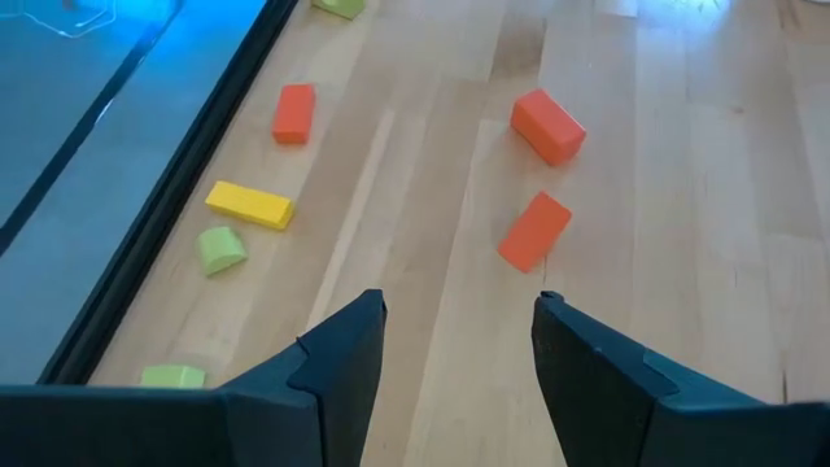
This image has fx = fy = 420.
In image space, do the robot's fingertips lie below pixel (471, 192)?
Yes.
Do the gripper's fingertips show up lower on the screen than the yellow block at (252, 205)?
Yes.
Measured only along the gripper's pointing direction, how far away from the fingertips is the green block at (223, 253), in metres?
0.211 metres.
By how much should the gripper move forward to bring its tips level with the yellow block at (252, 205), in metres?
That'd be 0.244 metres.
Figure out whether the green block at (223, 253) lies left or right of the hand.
I'd say left.
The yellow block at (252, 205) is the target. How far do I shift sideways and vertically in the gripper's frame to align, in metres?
It's 0.151 metres left and 0.039 metres down in the gripper's frame.
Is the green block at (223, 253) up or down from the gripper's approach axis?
In the gripper's own frame, the vertical direction toward the green block at (223, 253) is down.
